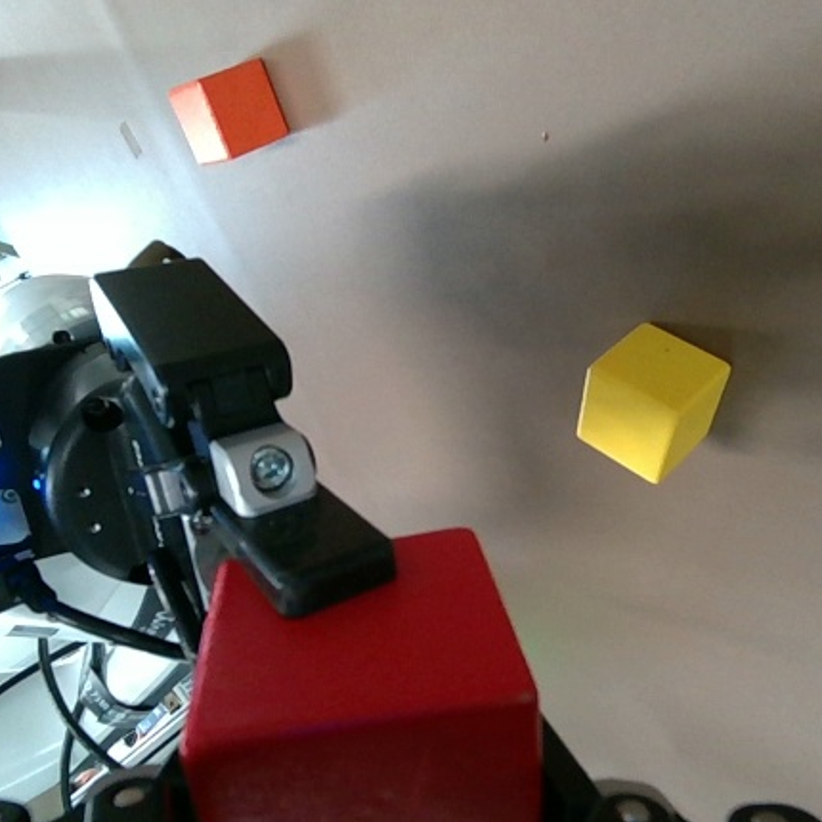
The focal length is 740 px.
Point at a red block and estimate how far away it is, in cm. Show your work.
Position in the image: (360, 750)
Edge pixels: (188, 723), (538, 723)
Size in pixels = 538 - 188 = 350 px
True size ~ 5.2 cm
Distance = focal length * true size / size in pixels = 740 * 5.2 / 350 = 11.0 cm
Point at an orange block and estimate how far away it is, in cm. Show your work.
Position in the image: (228, 109)
Edge pixels: (183, 130), (275, 96)
Size in pixels = sqrt((275 - 183)**2 + (130 - 96)**2) = 98 px
True size ~ 6.7 cm
Distance = focal length * true size / size in pixels = 740 * 6.7 / 98 = 50.6 cm
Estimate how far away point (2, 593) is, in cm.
26.0
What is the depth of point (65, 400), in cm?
25.6
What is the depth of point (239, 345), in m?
0.166
